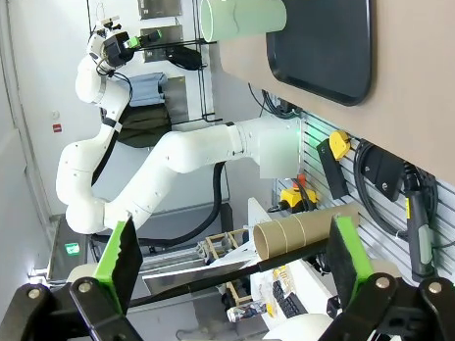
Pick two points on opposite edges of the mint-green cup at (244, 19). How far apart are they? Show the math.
True span ≈ 17.0 cm
Opposite edges: (200, 19), (285, 19)
Span in pixels = 285 - 200 = 85 px
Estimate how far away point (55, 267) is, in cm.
374.6
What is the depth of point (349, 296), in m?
0.107
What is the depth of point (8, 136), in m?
3.585
